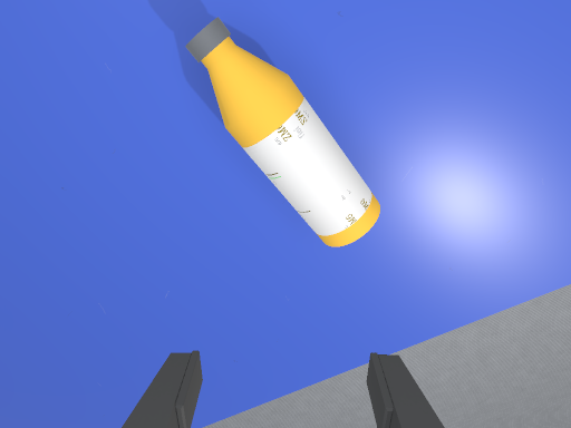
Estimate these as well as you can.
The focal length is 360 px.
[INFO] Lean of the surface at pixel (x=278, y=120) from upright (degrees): 74
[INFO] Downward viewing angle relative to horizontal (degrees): 60
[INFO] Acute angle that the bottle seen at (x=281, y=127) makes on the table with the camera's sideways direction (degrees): 53
